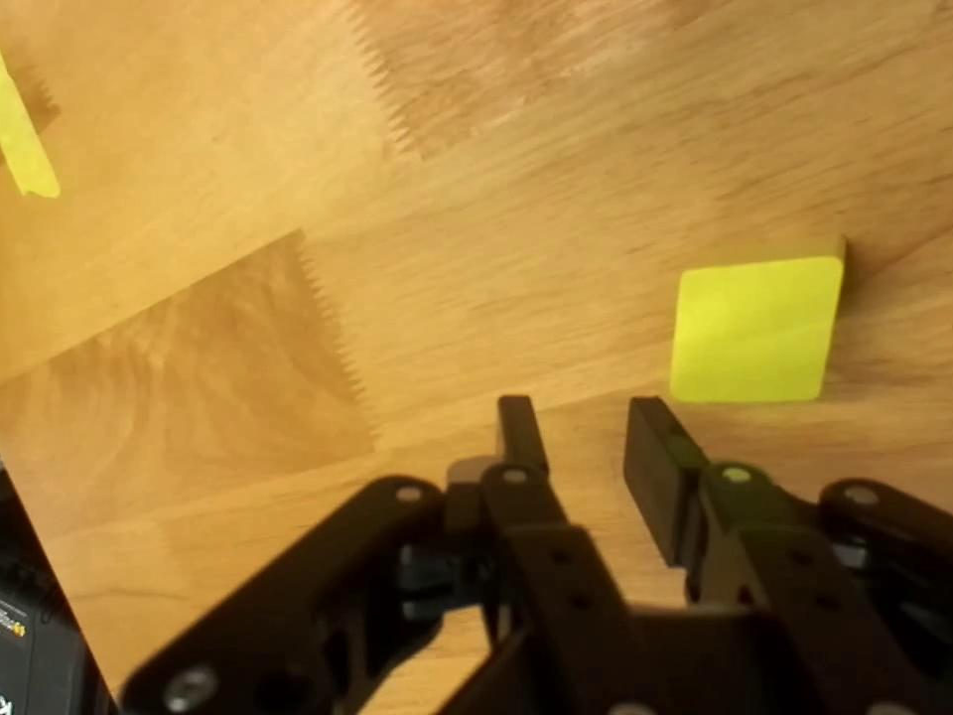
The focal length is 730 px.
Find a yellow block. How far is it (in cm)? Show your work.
Pixel: (754, 306)
Edge pixels: (757, 261), (757, 401)
Apparent span = 401 − 261 = 140 px
True span ≈ 2.9 cm
Distance = focal length × true span ÷ apparent span = 730 × 2.9 ÷ 140 = 15.1 cm
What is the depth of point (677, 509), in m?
0.14
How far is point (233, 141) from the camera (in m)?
0.24
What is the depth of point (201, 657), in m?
0.09
